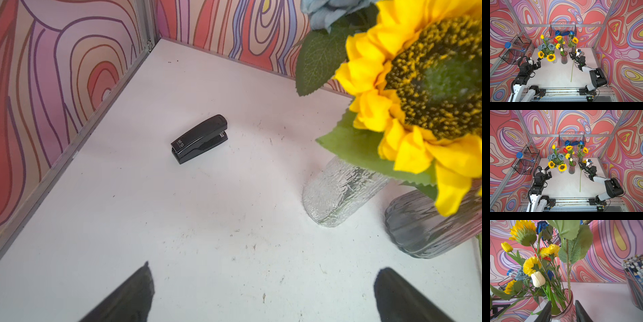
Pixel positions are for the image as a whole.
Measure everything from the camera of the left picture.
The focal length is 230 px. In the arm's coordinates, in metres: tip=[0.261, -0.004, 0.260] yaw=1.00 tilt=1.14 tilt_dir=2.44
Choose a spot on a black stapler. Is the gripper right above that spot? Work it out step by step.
Black stapler: pixel (200, 139)
Spot straight below the gripper: (211, 318)
Gap right in the image ≈ -0.051 m
Gap up in the image ≈ 0.231 m
Image right, in the arm's axes = (cos(yaw), sin(yaw)) = (cos(1.00), sin(1.00)) = (0.540, 0.841)
Image up, in the arm's axes = (-sin(yaw), cos(yaw)) = (-0.841, 0.540)
Move = gap right × image right + gap up × image up = -0.051 × (0.540, 0.841) + 0.231 × (-0.841, 0.540) = (-0.222, 0.082) m
Goal = tip + move = (0.261, -0.004) + (-0.222, 0.082) = (0.039, 0.078) m
Distance to move = √((-0.222)² + 0.082²) = 0.237 m
Lined up (within 0.02 m)? 0.237 ≥ 0.02, so no
